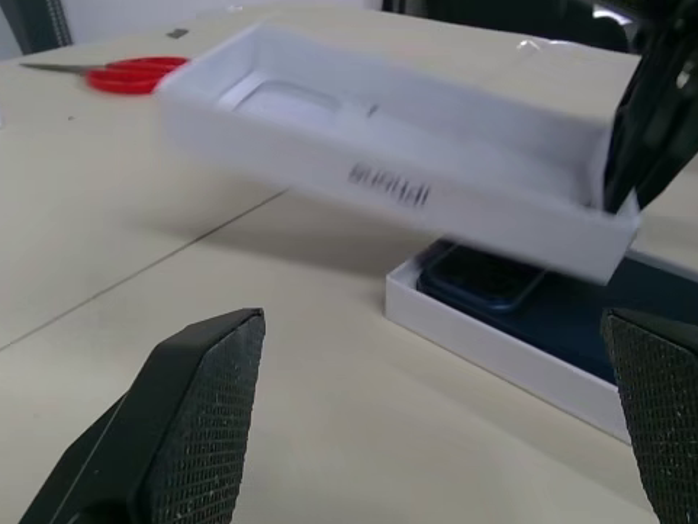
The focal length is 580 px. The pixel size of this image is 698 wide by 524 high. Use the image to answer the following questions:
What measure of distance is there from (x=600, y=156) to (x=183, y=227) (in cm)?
21.6

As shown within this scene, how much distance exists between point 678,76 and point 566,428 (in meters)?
0.135

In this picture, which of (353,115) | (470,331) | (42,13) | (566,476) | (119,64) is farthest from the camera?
(42,13)

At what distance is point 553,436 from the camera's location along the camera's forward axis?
0.195 metres

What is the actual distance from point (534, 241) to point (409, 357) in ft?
0.220

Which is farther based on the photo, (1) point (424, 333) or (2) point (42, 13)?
(2) point (42, 13)

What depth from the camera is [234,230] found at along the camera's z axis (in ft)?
1.026

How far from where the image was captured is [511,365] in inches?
8.41

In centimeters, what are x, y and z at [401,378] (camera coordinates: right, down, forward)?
(2.0, 4.5, 22.0)

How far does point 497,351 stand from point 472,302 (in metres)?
0.022

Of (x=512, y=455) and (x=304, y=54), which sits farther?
(x=304, y=54)

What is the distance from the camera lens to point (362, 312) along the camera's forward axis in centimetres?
25.3

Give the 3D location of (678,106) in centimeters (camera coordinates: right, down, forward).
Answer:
(12.1, -5.7, 20.3)

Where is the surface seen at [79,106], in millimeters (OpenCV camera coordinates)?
(-219, -127, 479)

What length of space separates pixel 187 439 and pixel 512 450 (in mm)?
149

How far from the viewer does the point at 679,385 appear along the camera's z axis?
75 mm

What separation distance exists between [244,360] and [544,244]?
0.493ft

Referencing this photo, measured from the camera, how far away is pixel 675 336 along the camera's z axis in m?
0.079

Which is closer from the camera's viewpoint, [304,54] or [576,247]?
[576,247]

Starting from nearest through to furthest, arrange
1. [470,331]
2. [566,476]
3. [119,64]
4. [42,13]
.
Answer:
[566,476] → [470,331] → [119,64] → [42,13]

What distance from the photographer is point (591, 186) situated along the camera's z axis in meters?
0.257

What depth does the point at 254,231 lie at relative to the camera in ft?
1.020

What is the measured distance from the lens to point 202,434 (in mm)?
73
